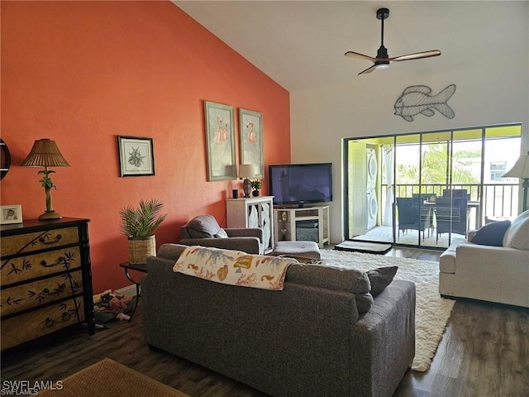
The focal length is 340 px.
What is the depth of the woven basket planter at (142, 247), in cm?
318.6
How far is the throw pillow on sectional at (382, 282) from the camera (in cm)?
199.3
